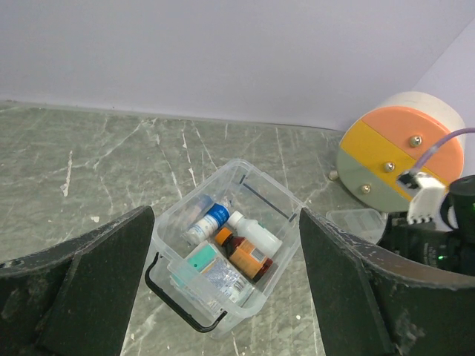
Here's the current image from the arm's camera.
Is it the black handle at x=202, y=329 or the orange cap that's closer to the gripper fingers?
The black handle
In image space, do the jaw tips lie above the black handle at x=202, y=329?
Yes
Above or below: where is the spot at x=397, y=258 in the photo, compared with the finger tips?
Below
